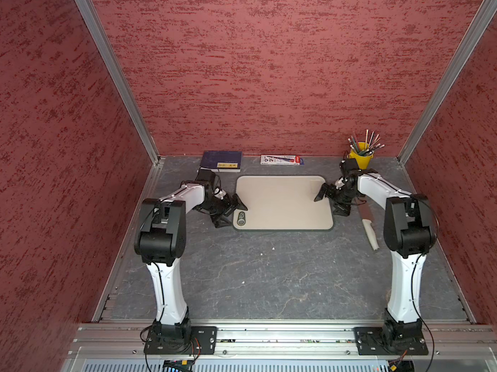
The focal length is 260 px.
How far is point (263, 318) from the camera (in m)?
0.79
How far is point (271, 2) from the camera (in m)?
0.77
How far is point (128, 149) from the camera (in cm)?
104.5
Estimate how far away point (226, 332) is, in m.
0.78
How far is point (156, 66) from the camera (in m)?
0.93
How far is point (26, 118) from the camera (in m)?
0.60
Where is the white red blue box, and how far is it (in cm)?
(272, 159), 120.3 cm
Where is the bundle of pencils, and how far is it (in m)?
(372, 142), 1.106 m
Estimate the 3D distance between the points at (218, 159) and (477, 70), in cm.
101.7
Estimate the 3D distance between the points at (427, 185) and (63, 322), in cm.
134.6
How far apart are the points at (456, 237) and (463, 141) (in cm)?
34.3
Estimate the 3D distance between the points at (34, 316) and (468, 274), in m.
1.26
